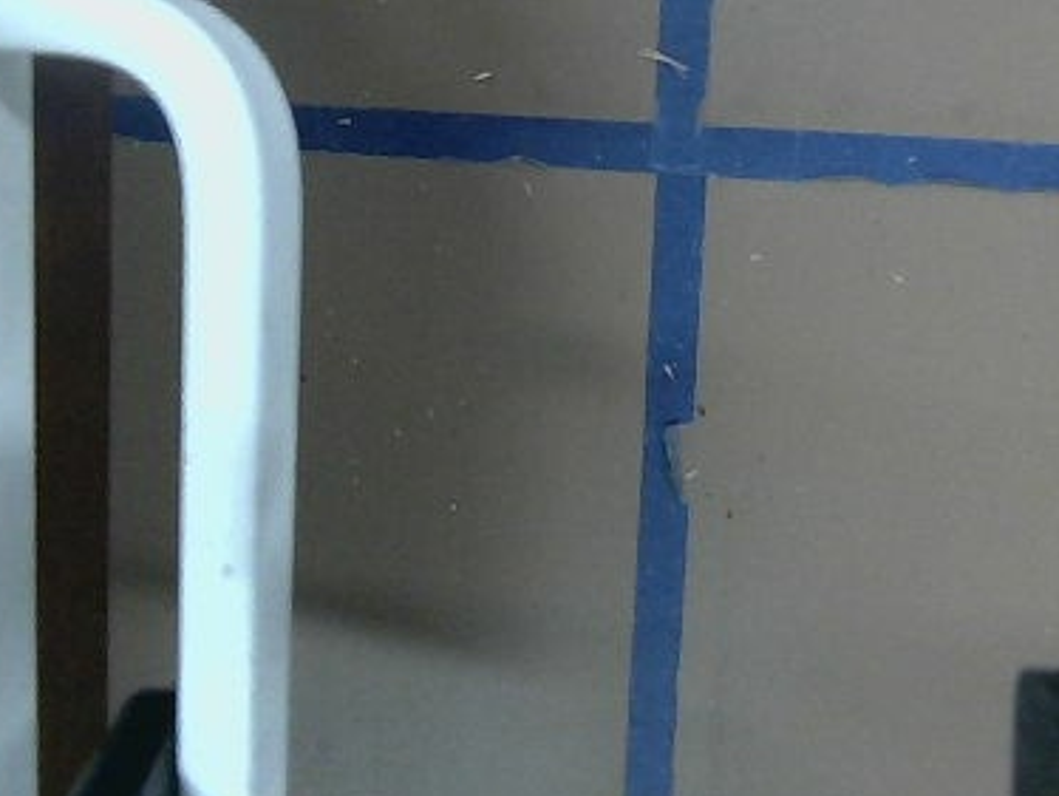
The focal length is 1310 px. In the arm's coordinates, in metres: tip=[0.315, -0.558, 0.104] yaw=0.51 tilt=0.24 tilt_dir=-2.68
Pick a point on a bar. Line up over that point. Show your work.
Bar: at (242, 395)
Where the gripper would land: (694, 471)
Offset right in the image ≈ -0.028 m
Offset up in the image ≈ 0.046 m
Image right, in the arm's axes = (cos(yaw), sin(yaw)) = (cos(0.51), sin(0.51)) = (0.873, 0.488)
Image up, in the arm's axes = (-sin(yaw), cos(yaw)) = (-0.488, 0.873)
Move = offset right × image right + offset up × image up = -0.028 × (0.873, 0.488) + 0.046 × (-0.488, 0.873) = (-0.047, 0.026) m
Target = tip + move = (0.315, -0.558) + (-0.047, 0.026) = (0.268, -0.532) m
Length of the move = √((-0.047)² + 0.026²) = 0.054 m
Lined up to begin with (within 0.02 m)? 0.054 ≥ 0.02, so no
